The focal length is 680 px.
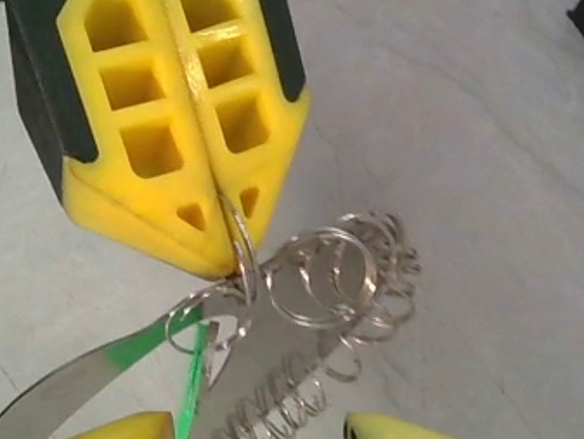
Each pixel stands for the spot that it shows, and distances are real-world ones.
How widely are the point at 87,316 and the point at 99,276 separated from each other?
0.076 ft

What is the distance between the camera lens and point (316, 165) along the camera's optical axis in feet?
1.34

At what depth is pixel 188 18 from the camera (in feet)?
0.43

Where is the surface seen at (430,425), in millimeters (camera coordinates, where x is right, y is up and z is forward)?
(63, -94, 320)

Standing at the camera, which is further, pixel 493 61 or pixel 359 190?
pixel 493 61

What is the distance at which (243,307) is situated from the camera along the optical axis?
0.436 feet

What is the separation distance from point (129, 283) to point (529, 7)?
40.0cm

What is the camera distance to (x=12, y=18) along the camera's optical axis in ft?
0.37

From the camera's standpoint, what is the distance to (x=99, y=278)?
13.36 inches

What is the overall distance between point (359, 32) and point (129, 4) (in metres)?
0.40

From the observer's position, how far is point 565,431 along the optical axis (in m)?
0.33

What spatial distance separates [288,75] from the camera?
13.4 cm

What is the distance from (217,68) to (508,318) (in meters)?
0.28

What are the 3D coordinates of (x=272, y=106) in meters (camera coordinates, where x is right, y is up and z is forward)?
(-0.004, 0.022, 0.133)

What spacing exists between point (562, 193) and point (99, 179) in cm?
36.6

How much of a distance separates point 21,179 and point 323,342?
289 millimetres

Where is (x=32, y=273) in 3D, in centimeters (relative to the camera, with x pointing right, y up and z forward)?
(-13.0, -2.7, 33.5)

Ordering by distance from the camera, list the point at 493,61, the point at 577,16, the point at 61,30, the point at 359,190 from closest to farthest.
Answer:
the point at 61,30 < the point at 359,190 < the point at 493,61 < the point at 577,16

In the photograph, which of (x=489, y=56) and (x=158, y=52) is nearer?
(x=158, y=52)

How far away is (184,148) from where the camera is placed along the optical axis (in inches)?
4.96

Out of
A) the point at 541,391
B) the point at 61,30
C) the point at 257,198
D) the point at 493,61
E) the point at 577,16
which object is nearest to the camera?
the point at 61,30

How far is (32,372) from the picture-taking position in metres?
0.30
